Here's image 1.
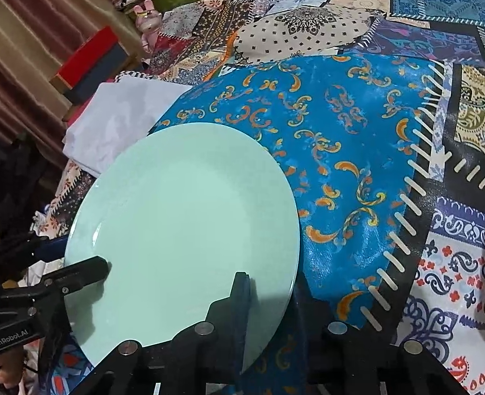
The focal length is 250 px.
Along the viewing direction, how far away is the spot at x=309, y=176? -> 14.1 cm
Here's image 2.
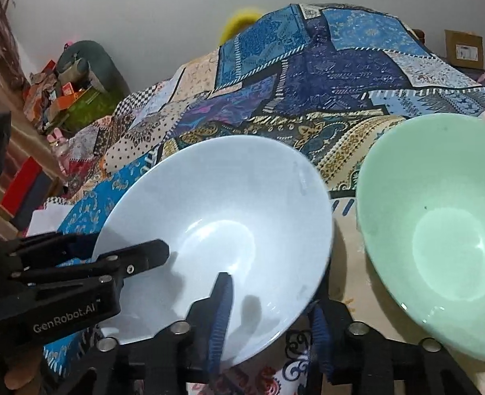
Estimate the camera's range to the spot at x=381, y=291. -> 10.8 cm
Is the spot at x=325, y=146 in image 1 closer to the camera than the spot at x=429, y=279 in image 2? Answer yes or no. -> no
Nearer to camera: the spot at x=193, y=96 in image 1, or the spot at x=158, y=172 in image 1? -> the spot at x=158, y=172 in image 1
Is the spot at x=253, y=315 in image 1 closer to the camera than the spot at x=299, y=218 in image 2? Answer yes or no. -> yes
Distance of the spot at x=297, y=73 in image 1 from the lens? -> 17.7 cm
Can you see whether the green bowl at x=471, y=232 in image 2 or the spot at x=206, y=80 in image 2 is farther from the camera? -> the spot at x=206, y=80 in image 2
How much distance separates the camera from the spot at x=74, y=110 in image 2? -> 118.7 cm
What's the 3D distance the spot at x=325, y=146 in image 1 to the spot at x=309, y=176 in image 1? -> 2.4 cm
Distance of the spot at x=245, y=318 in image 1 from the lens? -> 8.6 cm
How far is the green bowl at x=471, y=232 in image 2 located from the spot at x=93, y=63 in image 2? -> 182.0 cm
